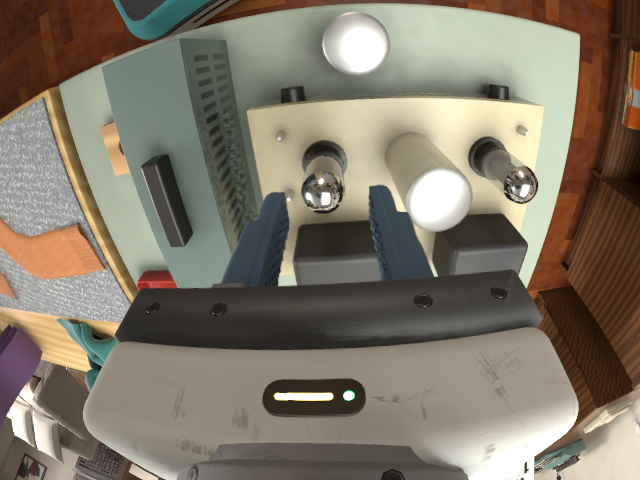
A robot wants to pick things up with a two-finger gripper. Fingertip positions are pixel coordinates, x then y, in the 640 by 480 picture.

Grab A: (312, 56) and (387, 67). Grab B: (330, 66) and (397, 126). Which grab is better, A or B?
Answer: A

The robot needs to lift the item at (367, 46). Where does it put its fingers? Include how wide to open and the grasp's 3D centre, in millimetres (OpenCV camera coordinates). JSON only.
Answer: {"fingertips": [[333, 6], [370, 84]], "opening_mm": 66, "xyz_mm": [24, -142, 193]}

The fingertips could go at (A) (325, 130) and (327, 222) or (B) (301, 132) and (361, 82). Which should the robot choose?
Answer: A

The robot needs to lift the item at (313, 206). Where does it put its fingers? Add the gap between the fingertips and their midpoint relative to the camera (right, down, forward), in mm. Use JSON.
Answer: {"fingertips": [[289, 177], [359, 181]], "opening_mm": 50, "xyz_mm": [3, -43, 214]}

